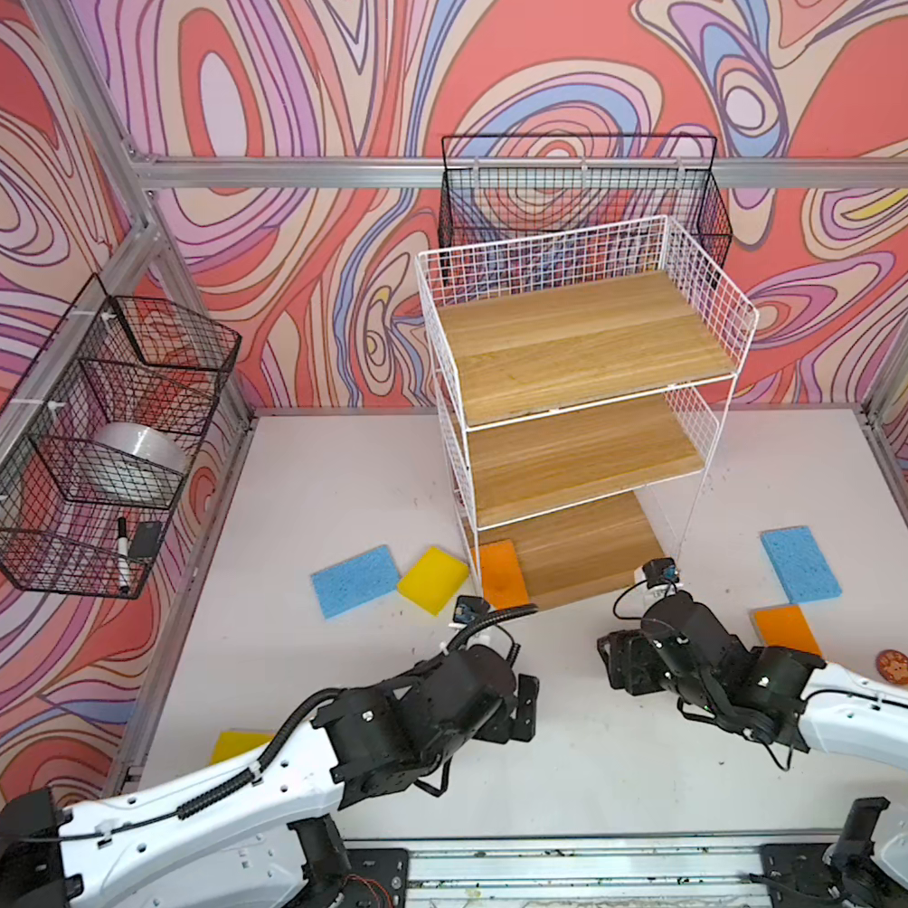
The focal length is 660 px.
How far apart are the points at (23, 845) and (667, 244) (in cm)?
81.2
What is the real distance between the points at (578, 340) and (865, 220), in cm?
59.2
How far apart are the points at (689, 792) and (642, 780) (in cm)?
5.9
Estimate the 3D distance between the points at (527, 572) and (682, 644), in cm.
39.3
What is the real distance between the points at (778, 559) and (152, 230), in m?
1.04
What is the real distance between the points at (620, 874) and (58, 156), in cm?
107.5
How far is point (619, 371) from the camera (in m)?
0.69
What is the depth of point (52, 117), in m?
0.79
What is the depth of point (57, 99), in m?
0.80
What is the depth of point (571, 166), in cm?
91.0
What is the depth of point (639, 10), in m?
0.81
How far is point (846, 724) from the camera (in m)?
0.54
